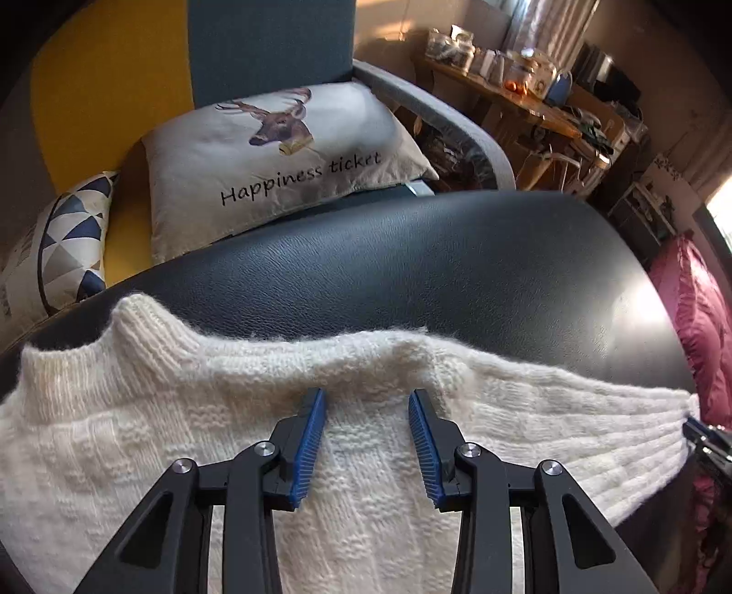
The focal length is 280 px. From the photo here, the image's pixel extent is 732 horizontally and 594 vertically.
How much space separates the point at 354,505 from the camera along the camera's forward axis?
4.09 inches

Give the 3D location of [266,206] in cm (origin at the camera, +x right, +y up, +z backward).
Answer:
(-15.3, 17.8, -39.4)

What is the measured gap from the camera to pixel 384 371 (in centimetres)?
12.2

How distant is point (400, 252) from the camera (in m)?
0.193

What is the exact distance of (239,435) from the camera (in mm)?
108

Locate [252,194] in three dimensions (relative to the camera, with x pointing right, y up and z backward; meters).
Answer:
(-0.170, 0.192, -0.374)

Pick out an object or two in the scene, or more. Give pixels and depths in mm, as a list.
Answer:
- sweater (192, 439): 101 mm
- black table (412, 265): 189 mm
- collar (137, 320): 107 mm

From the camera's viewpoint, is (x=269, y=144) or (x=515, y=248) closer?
(x=515, y=248)

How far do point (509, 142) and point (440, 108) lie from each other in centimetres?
45.5

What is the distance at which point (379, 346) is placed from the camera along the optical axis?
0.123 m

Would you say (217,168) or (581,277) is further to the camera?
(217,168)

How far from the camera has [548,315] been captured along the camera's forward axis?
0.194 metres

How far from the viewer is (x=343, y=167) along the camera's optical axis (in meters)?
0.423

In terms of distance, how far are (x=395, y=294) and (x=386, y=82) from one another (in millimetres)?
549

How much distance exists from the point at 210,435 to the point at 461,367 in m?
0.124

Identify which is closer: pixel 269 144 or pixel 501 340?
pixel 501 340

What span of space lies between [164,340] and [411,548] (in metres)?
0.151

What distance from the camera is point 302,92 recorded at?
15.70 inches
